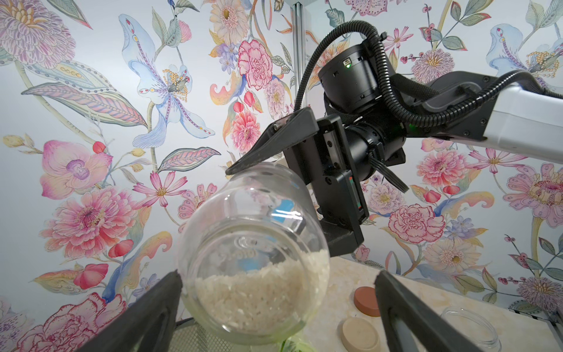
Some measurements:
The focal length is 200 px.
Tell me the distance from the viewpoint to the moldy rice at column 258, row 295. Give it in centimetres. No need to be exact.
10 centimetres.
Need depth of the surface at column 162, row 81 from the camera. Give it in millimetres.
430 millimetres.
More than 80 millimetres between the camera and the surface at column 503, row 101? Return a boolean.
True
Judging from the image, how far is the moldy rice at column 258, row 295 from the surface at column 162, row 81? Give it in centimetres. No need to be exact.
48 centimetres.
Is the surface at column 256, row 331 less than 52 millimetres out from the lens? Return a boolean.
False
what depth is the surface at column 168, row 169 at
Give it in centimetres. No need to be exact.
44 centimetres.
